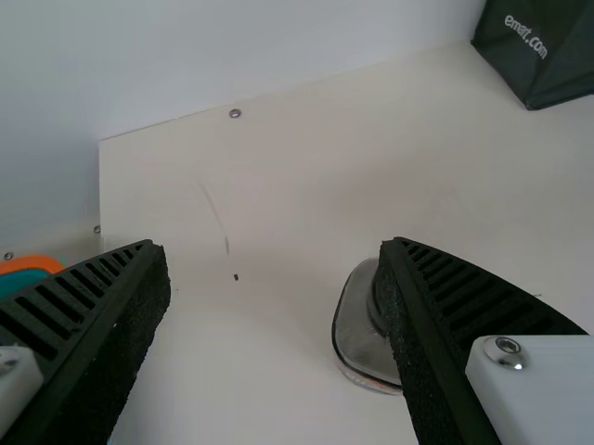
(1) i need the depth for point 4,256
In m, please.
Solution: 0.546 meters.
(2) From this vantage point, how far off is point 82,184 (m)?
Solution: 0.487 meters.
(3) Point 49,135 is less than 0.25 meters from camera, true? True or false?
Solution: False.
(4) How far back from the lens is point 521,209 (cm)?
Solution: 34.7 centimeters.
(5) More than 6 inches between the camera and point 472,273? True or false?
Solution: False.
